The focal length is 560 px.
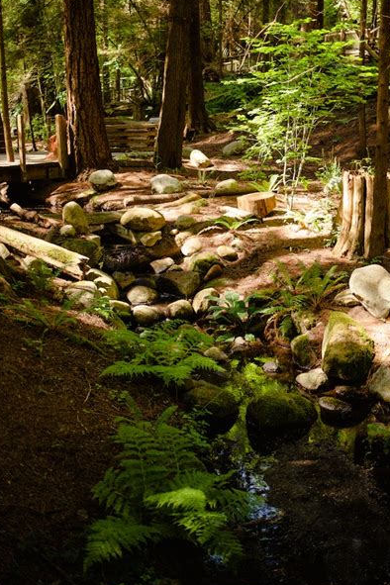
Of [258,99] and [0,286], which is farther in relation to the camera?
[258,99]

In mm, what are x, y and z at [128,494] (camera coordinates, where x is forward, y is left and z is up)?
(3423, 403, -1221)

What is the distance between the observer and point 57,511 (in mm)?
3285

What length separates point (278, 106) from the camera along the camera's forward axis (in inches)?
365

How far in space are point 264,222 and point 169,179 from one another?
9.70 ft

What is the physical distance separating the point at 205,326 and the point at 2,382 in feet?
12.6

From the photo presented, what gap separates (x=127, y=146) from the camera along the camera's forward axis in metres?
17.0

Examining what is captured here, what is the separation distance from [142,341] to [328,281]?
286cm

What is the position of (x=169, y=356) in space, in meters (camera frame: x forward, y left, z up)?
(5.36, 0.24, -0.61)

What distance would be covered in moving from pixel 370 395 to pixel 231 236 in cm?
427

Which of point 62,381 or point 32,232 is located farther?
point 32,232

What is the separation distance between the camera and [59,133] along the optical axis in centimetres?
1238

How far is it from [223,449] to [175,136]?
982 centimetres

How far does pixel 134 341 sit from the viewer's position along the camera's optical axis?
18.1 ft

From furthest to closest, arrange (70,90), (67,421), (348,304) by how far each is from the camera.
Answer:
(70,90) → (348,304) → (67,421)

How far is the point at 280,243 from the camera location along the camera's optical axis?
8905mm

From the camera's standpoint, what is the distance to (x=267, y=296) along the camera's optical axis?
764cm

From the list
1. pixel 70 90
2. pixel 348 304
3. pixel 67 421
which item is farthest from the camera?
pixel 70 90

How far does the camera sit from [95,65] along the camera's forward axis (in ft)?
40.9

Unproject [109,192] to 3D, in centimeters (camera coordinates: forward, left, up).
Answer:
(1185, 181, 212)

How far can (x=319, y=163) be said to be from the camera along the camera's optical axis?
44.3 ft

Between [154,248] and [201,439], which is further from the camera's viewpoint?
[154,248]

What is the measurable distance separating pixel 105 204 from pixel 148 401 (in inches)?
263
